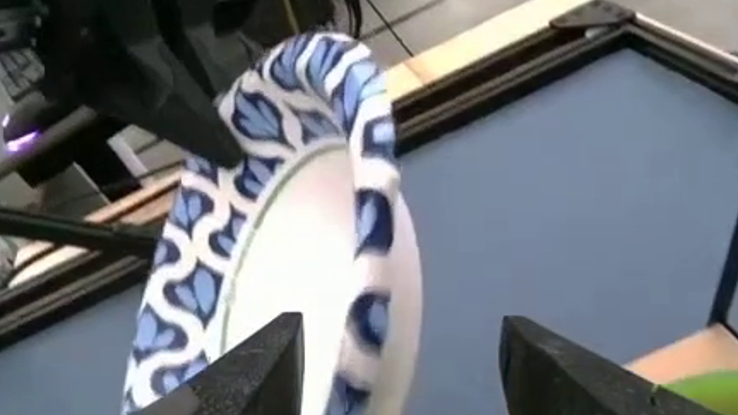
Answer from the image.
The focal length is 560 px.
pixel (139, 12) distance from viewpoint = 0.21m.
nearer item, pixel (113, 12) vs pixel (470, 86) = Pixel (113, 12).
pixel (141, 48) depth = 0.21m.
pixel (120, 244) z-depth = 0.50m.
camera-to-pixel (50, 19) distance = 0.20m.
pixel (113, 12) distance from pixel (163, 102) = 0.03m.
